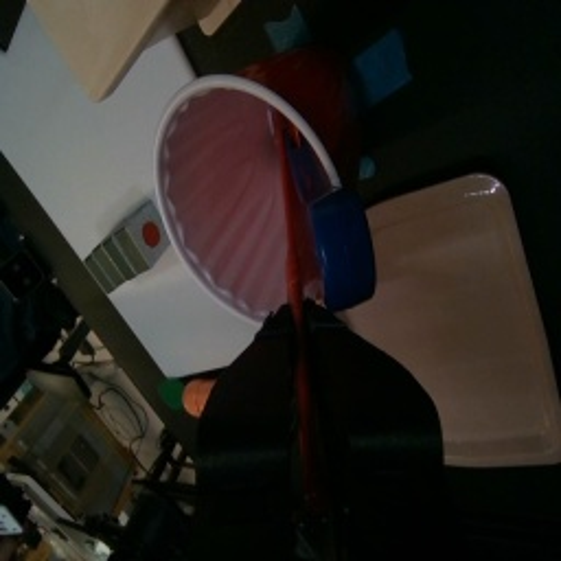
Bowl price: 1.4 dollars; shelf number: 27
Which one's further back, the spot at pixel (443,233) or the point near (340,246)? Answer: spot at pixel (443,233)
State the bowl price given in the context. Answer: The bowl price is 1.4 dollars.
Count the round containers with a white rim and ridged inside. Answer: There is one round container with a white rim and ridged inside.
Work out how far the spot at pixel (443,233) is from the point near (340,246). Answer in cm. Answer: 18
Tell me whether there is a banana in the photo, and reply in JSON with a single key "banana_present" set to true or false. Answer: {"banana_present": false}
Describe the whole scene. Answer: A dark gripper reaches over a dark tabletop towards a round container with a white rim and a ridged, pinkish inside, next to a blue object. A pale pinkish tray lies to the right, and a white surface with a small grey box sits to the left. In the lower left, beyond the table edge, there is a cluttered floor with cables and equipment.
